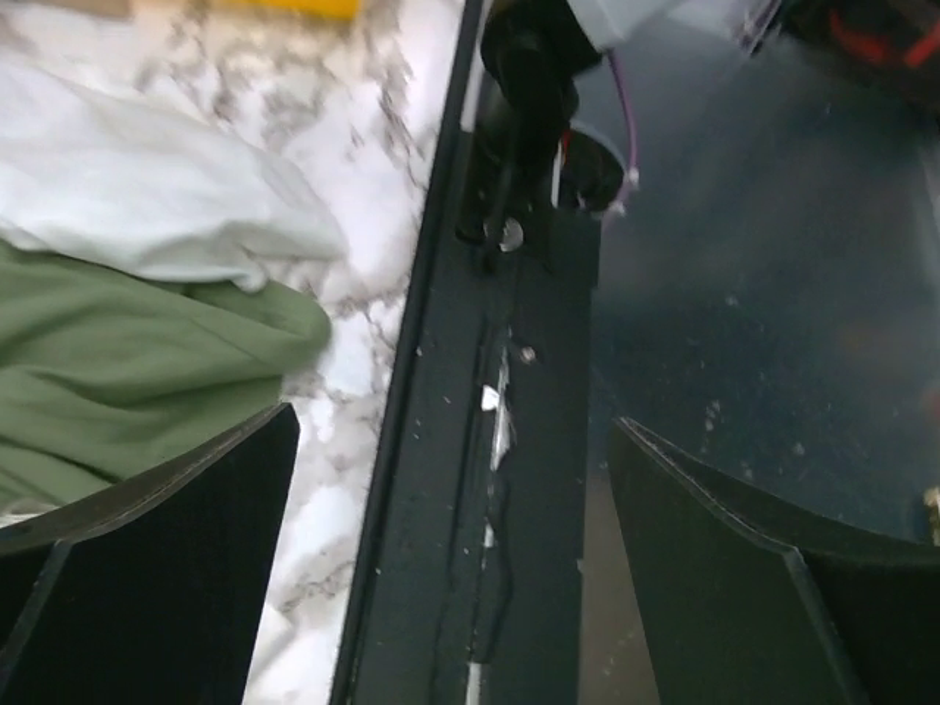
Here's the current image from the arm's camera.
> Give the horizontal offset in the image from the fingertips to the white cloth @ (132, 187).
Left 0.178 meters
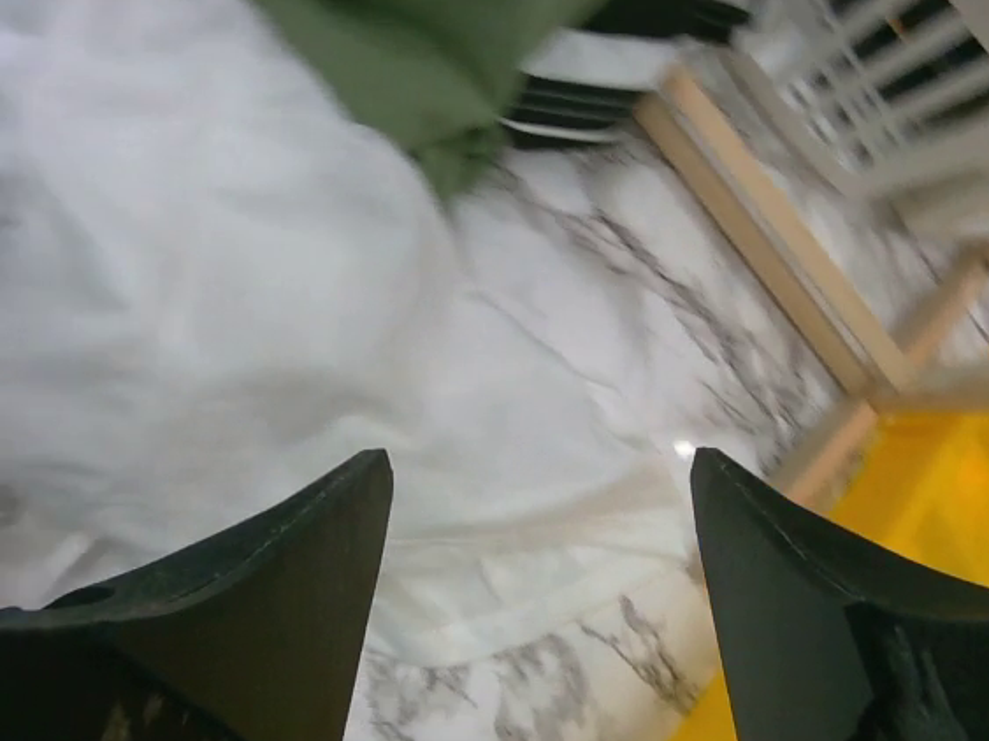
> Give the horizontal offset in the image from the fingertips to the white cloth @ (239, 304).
Left 0.099 meters
